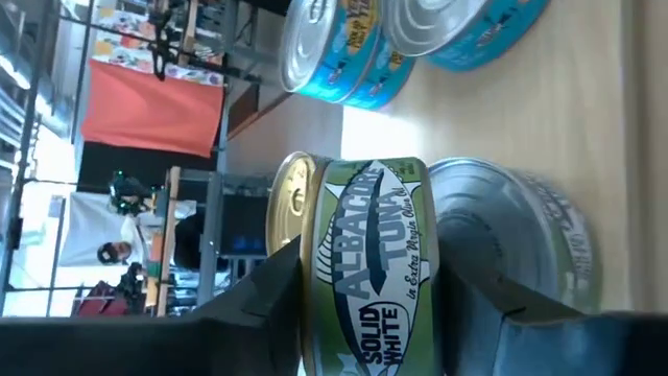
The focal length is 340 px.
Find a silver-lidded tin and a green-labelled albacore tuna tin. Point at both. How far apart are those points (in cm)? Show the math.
Silver-lidded tin: at (511, 225), depth ≈ 11.9 cm
Green-labelled albacore tuna tin: at (370, 249), depth ≈ 8.0 cm
Difference in the image plane ≈ 5.4 cm
Depth difference = 11.9 − 8.0 = 3.9 cm
Total distance = √(difference in the image plane² + depth difference²) = √(5.4² + 3.9²) = 6.7 cm
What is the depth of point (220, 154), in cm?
454.9
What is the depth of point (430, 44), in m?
0.164
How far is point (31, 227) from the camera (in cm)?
344.4
